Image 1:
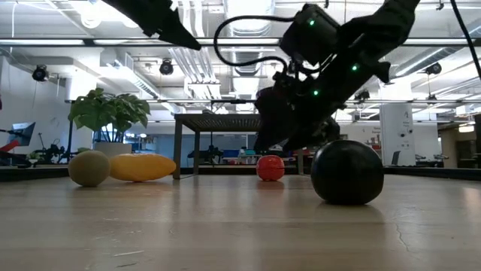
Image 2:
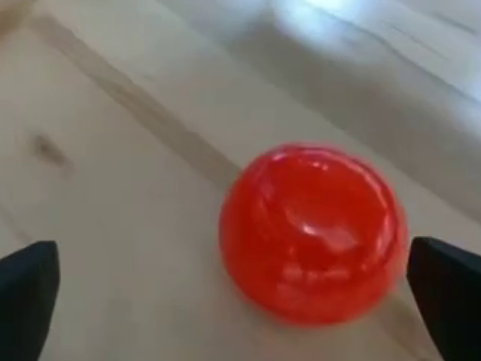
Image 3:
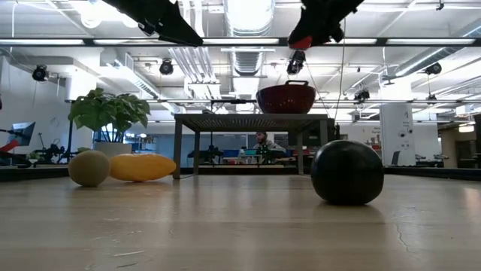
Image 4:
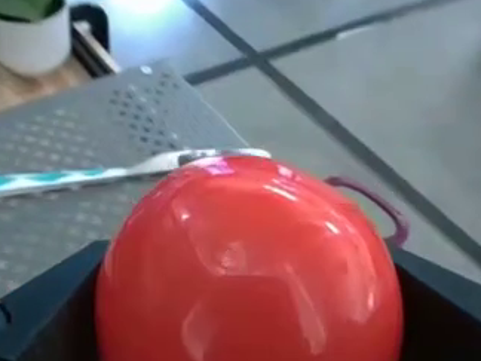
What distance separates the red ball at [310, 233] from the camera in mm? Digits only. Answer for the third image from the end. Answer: 132
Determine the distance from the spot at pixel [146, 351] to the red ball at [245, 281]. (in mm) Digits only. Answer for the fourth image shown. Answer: 19
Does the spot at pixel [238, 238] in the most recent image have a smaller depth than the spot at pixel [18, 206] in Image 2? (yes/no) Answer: Yes.
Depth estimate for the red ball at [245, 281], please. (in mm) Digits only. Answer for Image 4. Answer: 70
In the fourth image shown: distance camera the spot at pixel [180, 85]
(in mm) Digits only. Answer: 408
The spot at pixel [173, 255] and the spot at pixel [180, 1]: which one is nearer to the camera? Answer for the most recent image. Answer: spot at pixel [173, 255]
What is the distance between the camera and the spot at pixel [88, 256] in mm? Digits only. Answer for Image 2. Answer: 163
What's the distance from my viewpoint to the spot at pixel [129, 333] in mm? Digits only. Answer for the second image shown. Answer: 150
